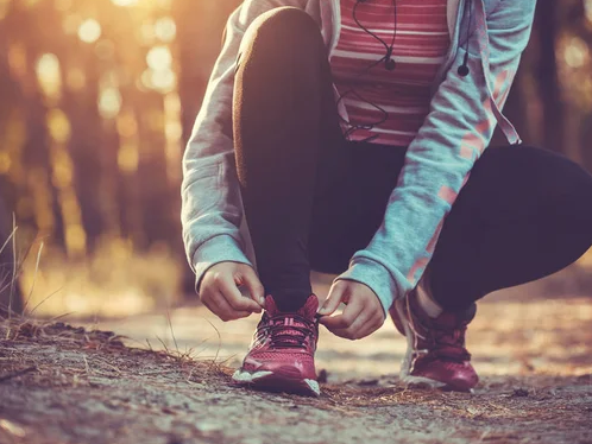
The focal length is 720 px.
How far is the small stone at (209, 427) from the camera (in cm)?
142.6
